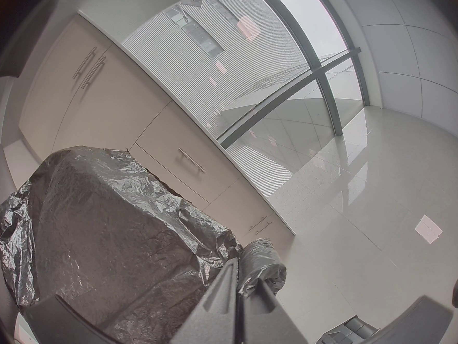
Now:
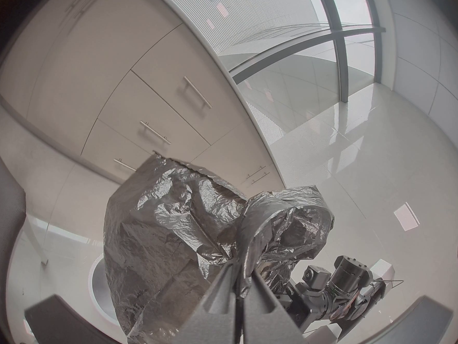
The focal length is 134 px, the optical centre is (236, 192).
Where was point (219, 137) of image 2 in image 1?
[217, 195]
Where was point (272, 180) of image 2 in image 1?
[276, 228]
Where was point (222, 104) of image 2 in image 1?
[215, 167]
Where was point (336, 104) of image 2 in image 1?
[333, 138]
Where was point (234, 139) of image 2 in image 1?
[231, 196]
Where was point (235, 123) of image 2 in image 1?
[229, 182]
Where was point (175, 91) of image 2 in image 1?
[173, 161]
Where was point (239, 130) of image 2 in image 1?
[234, 187]
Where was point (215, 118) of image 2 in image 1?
[211, 180]
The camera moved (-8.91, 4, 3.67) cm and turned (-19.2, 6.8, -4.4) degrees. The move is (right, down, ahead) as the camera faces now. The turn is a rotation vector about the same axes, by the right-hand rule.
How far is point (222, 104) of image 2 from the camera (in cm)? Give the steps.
In image 1: (215, 167)
Lens distortion: too large to triangulate
Estimated depth ≈ 47.3 cm
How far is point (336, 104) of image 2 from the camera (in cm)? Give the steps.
In image 1: (333, 138)
Lens distortion: too large to triangulate
Estimated depth ≈ 121.2 cm
